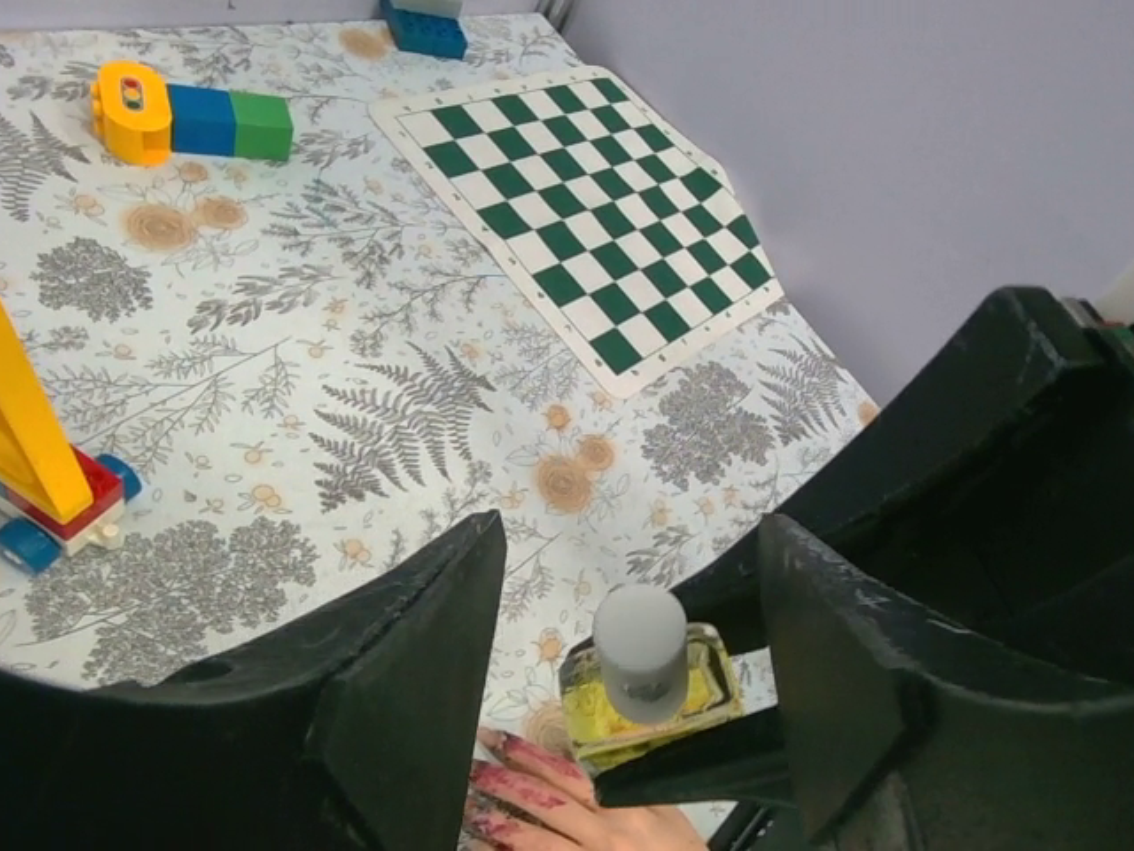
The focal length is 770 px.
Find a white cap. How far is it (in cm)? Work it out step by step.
Position in the image: (640, 621)
Edges: (598, 656), (687, 653)
Apparent size = √((687 − 598)² + (656 − 653)²) = 89 px
Real size ≈ 1.4 cm
Depth = focal length × real size / apparent size = 770 × 1.4 / 89 = 12.1 cm
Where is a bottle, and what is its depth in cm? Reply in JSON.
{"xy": [651, 681], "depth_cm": 12.7}
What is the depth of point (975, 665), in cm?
7.4
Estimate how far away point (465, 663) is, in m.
0.12
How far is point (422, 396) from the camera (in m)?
0.52
